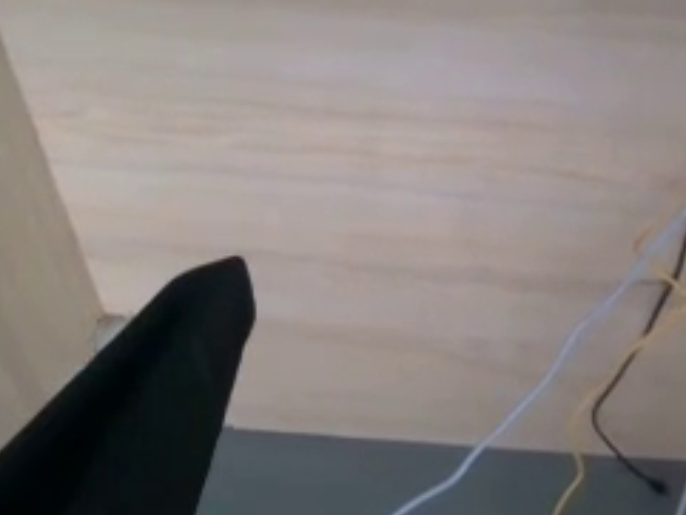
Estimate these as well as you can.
Input: How far does point (260, 146) lie from the point of view of this shot? Measure in inches.
Output: 39.1 inches.
Input: What's the range from the camera to point (661, 453)? Measure in inches.
Output: 46.2 inches.
Input: Please tell me the depth of point (459, 502) as seen from the camera. Measure in inches.
Output: 46.6 inches.
